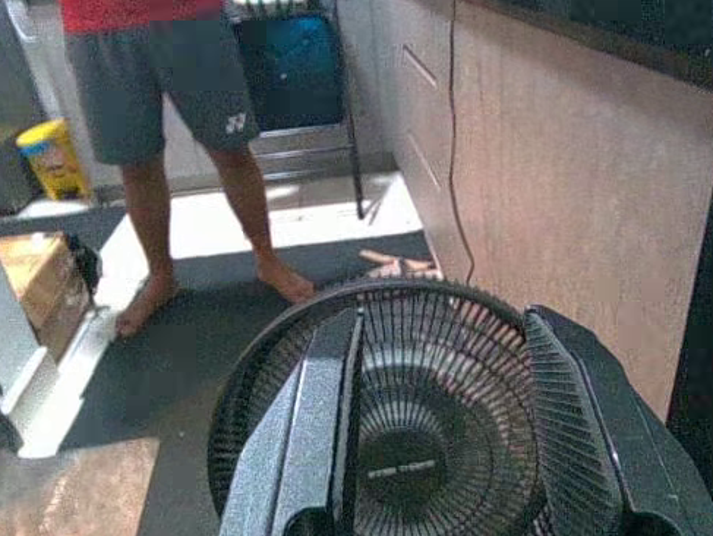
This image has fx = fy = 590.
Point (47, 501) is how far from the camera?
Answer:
approximately 1062 mm
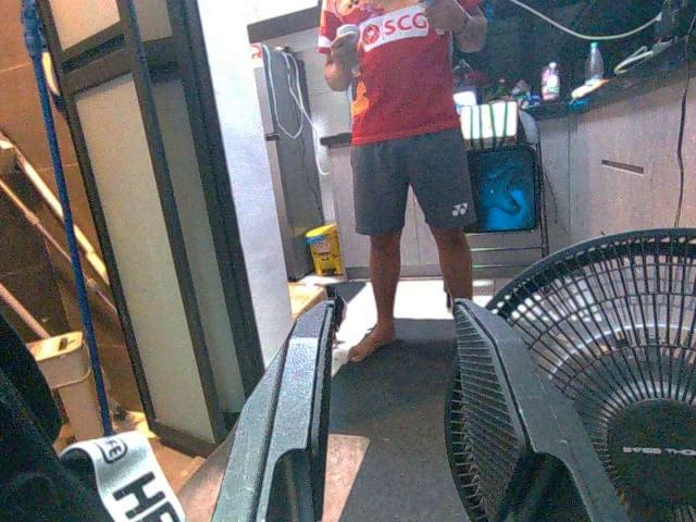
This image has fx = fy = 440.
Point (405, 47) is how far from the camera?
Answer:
approximately 1177 mm
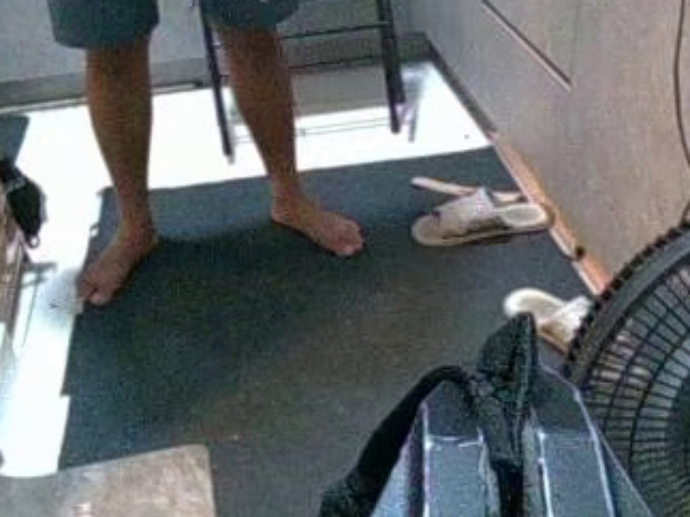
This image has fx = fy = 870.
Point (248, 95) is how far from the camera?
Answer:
approximately 1438 mm
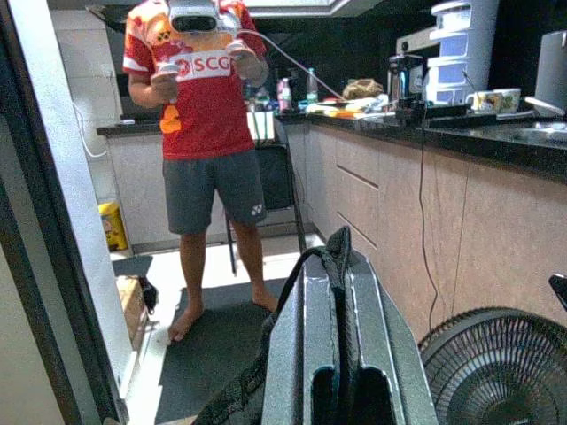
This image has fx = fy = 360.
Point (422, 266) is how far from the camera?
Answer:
approximately 1086 mm
